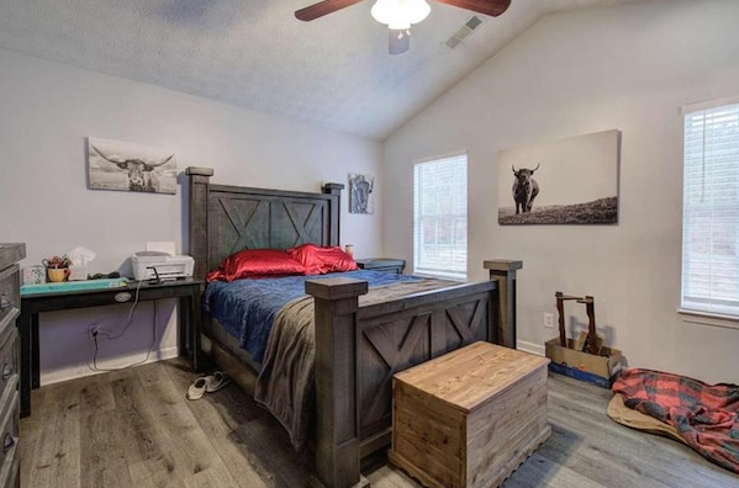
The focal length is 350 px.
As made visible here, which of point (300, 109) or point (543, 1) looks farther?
point (300, 109)

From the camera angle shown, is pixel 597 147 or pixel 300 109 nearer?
pixel 597 147

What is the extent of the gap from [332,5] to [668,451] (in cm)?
305

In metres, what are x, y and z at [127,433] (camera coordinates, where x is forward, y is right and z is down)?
(2.03, -1.42, 1.11)

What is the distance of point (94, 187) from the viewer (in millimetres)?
2776

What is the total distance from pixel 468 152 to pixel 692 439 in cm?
289

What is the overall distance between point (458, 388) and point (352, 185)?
3277 millimetres

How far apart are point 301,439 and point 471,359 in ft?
3.28

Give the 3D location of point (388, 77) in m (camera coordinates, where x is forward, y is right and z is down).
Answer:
(3.51, 0.19, -1.72)

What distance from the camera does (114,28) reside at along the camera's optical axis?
7.95ft

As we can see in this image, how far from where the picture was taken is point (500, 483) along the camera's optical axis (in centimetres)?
164

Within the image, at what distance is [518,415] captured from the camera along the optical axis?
1.78 metres

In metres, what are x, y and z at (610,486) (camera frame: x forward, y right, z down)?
(1.66, 1.14, 1.14)

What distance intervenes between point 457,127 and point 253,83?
220cm

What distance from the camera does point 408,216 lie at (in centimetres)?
452

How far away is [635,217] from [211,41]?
3623 millimetres

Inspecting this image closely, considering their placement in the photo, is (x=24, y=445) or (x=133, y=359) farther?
(x=133, y=359)

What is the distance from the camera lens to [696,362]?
2.48 m

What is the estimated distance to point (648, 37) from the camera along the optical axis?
261 centimetres

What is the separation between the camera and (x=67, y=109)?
2.67 meters

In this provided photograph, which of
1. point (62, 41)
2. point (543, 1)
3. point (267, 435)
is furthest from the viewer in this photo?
point (543, 1)

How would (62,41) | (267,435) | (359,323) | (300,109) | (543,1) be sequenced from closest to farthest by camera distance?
(359,323)
(267,435)
(62,41)
(543,1)
(300,109)

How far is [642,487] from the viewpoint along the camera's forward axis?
1.65 meters
